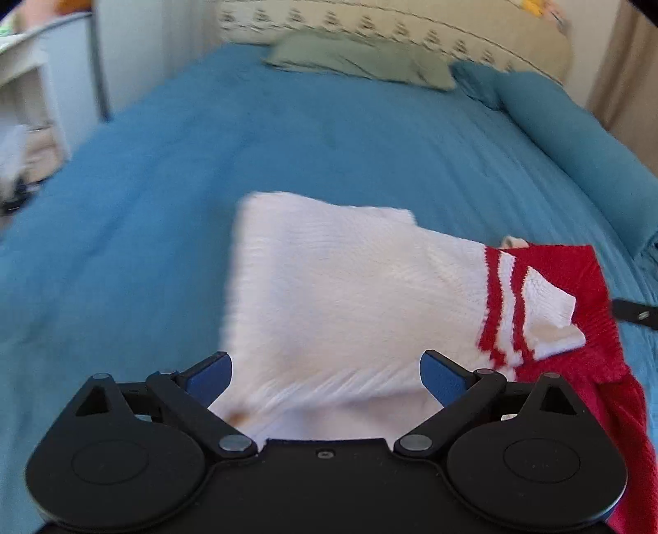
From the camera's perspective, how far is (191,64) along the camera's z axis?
73.0 centimetres

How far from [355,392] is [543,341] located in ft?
0.689

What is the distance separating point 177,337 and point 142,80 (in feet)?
3.551

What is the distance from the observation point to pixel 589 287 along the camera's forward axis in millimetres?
315

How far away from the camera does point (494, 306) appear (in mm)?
282

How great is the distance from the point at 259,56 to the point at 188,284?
993 millimetres

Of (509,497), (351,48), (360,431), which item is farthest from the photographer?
(351,48)

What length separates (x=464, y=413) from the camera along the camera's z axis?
71mm

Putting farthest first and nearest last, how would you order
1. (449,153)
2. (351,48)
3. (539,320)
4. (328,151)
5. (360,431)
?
(351,48), (449,153), (328,151), (539,320), (360,431)

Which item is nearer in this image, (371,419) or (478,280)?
(371,419)

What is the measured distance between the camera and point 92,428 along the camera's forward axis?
2.09 inches

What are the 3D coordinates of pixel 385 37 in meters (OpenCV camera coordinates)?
(0.253, -1.084, 0.989)

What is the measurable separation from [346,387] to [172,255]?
22.1 centimetres

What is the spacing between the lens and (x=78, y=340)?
21.8cm

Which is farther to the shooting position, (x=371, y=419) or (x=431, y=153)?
(x=431, y=153)

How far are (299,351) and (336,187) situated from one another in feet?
0.844

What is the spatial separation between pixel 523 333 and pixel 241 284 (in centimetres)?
28.1

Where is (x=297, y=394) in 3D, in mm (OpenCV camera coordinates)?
(-21, 79, 211)

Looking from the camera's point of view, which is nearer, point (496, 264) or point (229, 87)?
point (496, 264)

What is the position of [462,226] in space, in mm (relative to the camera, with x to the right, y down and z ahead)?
(189, -84, 396)

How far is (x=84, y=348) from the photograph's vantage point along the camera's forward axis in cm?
21.5

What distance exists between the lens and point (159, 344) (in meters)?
0.235

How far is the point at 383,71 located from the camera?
840 mm
